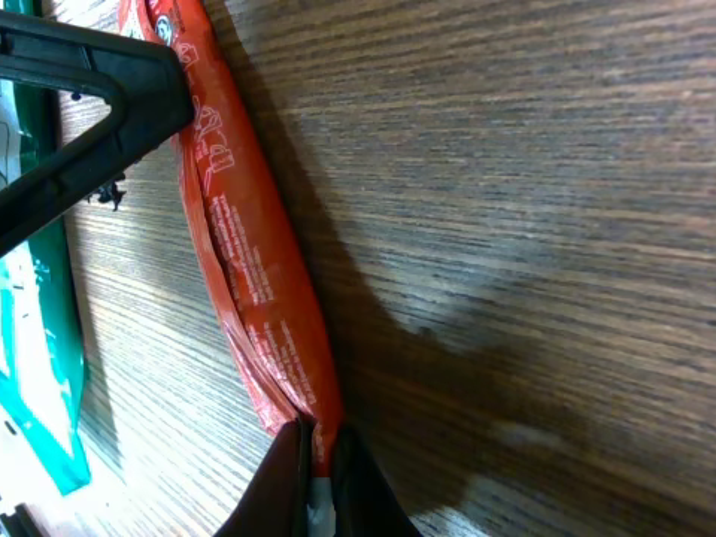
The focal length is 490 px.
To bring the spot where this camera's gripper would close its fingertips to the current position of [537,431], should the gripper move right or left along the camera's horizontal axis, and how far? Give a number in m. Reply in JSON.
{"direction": "right", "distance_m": 0.035}

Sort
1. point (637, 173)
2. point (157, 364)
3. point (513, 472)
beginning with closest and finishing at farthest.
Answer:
point (637, 173) < point (513, 472) < point (157, 364)

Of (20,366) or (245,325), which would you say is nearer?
(245,325)

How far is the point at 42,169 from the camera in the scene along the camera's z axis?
83 mm

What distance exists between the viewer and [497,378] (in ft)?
0.254

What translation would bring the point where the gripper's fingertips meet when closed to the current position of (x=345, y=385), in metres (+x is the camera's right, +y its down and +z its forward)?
(0.005, -0.010, 0.005)

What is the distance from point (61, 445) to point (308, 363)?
183mm

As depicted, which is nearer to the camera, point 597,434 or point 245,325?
point 597,434

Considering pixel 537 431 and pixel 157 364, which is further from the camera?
pixel 157 364

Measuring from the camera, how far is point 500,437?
80 mm

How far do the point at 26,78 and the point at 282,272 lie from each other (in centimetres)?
5.8

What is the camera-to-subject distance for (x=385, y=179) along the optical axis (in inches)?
3.24

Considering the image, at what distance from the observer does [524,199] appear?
0.225 feet

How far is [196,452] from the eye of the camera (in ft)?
0.502

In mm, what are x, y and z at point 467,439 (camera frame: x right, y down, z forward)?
(18, 29, 84)

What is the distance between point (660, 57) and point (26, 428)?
0.287m

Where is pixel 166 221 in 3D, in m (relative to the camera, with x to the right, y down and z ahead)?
(-0.054, -0.013, 0.133)

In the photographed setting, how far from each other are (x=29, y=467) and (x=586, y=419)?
42.4cm

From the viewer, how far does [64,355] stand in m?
0.191

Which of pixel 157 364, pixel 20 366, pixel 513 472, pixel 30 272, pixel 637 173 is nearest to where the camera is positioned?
pixel 637 173

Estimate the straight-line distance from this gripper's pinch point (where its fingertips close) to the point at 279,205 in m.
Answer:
0.048

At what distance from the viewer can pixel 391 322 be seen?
8.8cm

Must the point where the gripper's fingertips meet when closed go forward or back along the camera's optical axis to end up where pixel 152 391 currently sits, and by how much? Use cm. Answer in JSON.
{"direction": "forward", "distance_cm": 6.9}

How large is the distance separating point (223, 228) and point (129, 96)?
3.1 centimetres

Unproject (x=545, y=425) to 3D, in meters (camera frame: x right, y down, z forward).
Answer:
(0.028, 0.024, 0.074)

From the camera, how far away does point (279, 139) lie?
0.096 m

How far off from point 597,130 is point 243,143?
0.062 m
